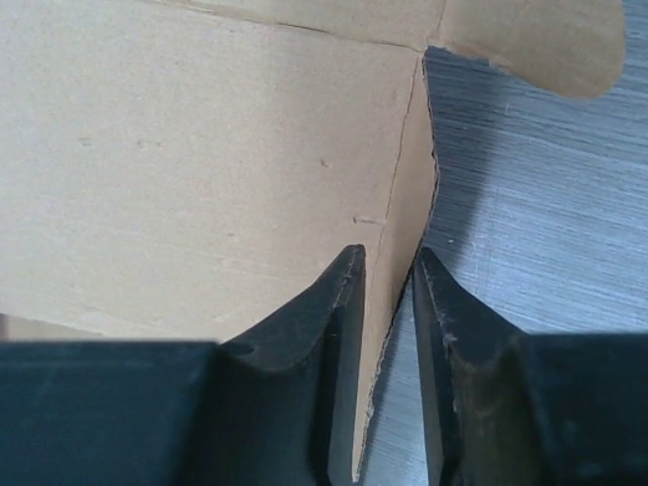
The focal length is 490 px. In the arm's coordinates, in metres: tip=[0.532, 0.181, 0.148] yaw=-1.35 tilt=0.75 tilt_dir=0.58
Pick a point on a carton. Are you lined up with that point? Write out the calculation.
Carton: at (217, 119)
Going straight down, the gripper lands at: (459, 186)
Error right in the picture ≈ -0.111 m
Error up in the picture ≈ 0.037 m
Picture right, in the arm's axes = (cos(yaw), sin(yaw)) = (cos(-1.35), sin(-1.35)) = (0.219, -0.976)
Picture up, in the arm's axes = (-sin(yaw), cos(yaw)) = (0.976, 0.219)
Move = error right * picture right + error up * picture up = -0.111 * (0.219, -0.976) + 0.037 * (0.976, 0.219) = (0.012, 0.116) m
New position = tip + move = (0.532, 0.181) + (0.012, 0.116) = (0.544, 0.297) m
Length of the move = sqrt(0.012^2 + 0.116^2) = 0.117 m
Lined up (within 0.02 m)? 0.117 >= 0.02, so no
